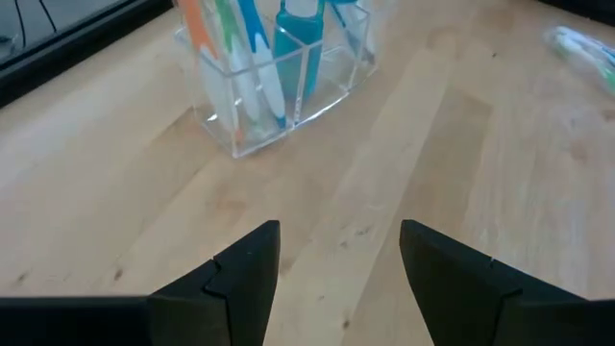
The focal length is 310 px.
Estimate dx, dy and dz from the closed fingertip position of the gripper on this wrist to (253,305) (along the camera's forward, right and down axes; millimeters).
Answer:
(-34, -24, 12)

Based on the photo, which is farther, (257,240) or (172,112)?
(172,112)

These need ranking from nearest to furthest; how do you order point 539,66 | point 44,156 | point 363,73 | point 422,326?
point 422,326, point 44,156, point 363,73, point 539,66

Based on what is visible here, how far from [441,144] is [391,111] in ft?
0.177

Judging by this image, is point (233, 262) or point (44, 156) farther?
point (44, 156)

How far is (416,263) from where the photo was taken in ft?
0.302

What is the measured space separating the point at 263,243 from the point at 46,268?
176mm

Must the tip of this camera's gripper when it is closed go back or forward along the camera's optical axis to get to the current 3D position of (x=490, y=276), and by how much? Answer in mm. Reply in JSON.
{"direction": "back", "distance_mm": 45}

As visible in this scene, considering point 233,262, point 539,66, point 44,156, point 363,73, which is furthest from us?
point 539,66

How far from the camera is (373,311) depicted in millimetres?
190

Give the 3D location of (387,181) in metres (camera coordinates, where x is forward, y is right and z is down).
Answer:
(0.245, 0.061, 0.004)

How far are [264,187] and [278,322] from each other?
0.091 metres

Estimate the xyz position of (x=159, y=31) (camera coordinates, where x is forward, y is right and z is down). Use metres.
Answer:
(0.311, -0.152, -0.146)

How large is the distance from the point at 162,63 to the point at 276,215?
18.7 cm

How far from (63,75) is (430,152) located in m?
0.321

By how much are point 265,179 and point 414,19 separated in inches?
11.66

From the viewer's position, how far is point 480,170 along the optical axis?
10.31 inches

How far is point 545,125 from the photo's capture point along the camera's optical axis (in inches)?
11.95

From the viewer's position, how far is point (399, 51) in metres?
0.342

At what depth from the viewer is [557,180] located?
267 millimetres

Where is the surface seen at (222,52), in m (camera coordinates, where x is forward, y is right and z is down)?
(0.203, -0.057, -0.081)

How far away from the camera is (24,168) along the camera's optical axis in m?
0.213

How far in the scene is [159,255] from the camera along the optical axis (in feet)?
0.633

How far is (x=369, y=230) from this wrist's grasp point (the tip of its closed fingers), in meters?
0.116

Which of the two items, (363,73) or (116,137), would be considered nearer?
(116,137)

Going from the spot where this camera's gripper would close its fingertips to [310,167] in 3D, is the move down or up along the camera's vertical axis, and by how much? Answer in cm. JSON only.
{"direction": "up", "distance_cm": 2.6}

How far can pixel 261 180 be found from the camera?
23.2 centimetres
